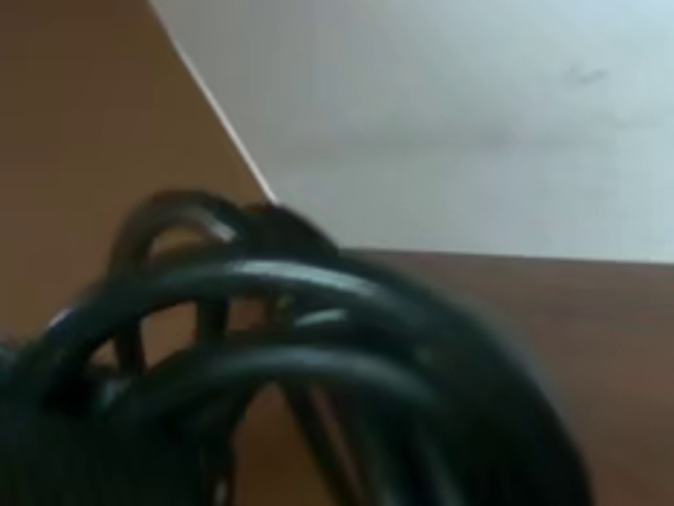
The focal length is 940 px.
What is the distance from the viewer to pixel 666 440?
0.568 meters

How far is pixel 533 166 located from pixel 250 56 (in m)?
0.355

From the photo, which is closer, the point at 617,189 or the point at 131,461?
the point at 131,461

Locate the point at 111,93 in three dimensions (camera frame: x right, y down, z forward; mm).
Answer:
(-226, -164, 1042)

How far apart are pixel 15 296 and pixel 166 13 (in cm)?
33.8

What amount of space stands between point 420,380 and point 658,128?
62.2cm

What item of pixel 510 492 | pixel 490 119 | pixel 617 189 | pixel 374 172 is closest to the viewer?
pixel 510 492

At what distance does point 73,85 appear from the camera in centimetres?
101.6

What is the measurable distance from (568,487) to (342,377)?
0.98 inches

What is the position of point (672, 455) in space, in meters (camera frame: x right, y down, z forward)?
(0.208, 0.126, 0.553)

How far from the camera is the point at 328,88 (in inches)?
36.63

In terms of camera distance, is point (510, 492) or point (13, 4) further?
point (13, 4)

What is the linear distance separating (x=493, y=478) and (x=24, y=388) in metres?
0.049

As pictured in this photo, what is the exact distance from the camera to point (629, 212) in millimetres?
732

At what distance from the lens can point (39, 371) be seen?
0.104 m

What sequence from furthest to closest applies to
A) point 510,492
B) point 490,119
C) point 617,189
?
point 490,119
point 617,189
point 510,492

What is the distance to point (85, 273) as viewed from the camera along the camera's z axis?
102.2cm

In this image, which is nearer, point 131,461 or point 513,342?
point 131,461

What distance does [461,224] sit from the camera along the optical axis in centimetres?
91.1

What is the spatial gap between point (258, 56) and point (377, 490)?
92.5 centimetres

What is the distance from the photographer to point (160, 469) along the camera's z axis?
103 millimetres

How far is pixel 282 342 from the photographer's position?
0.309 ft

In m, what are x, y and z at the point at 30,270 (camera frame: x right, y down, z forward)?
(-0.291, 0.019, 0.990)
